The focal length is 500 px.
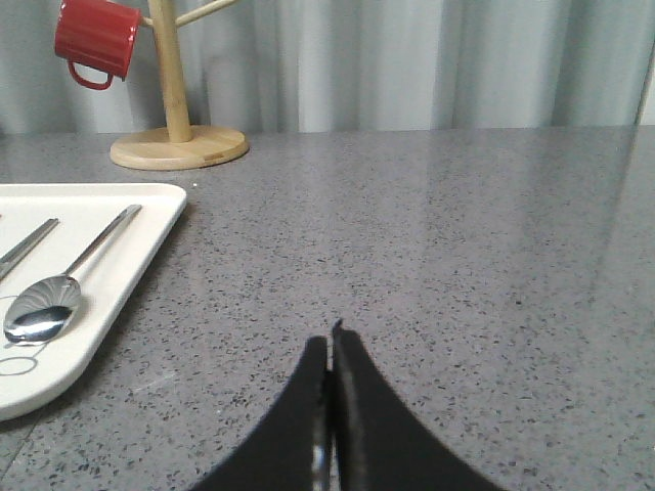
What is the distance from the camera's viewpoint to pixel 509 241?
36.5 cm

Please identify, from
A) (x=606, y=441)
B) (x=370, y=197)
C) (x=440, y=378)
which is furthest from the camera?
(x=370, y=197)

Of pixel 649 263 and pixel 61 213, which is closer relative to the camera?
pixel 649 263

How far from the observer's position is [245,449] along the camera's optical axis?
7.1 cm

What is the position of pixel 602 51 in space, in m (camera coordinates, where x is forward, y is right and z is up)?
(0.631, 0.345, 0.226)

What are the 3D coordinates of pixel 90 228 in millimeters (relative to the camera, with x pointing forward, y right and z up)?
(386, -178, 4)

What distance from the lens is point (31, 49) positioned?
0.62 m

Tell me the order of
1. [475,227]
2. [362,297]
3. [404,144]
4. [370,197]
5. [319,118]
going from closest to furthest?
1. [362,297]
2. [475,227]
3. [370,197]
4. [404,144]
5. [319,118]

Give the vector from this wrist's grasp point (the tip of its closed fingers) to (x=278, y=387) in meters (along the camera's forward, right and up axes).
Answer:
(0.115, -0.024, -0.038)

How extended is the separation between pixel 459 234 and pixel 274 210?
5.93 inches

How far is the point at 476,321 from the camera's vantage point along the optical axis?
0.28 m

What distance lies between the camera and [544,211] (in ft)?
1.37

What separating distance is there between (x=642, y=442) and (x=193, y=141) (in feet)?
1.62

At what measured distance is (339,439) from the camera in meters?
0.09

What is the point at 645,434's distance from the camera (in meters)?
0.21

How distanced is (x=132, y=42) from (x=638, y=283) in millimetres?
475

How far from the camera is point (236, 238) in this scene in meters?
0.37

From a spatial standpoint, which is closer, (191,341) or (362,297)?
(191,341)

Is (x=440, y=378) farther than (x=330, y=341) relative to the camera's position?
No

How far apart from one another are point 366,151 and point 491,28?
223mm

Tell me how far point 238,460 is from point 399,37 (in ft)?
2.02

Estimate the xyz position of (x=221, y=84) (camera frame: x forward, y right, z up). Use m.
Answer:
(0.632, -0.128, 0.187)

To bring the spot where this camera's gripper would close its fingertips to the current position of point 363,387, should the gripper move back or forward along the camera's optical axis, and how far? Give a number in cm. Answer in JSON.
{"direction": "back", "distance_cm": 2.9}

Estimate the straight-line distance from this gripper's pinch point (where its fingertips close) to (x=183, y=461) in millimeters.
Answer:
113

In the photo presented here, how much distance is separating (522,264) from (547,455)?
15.9cm

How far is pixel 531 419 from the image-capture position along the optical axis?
8.45 inches

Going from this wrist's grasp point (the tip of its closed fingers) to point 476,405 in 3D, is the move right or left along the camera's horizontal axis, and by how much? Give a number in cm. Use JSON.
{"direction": "right", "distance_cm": 6.3}
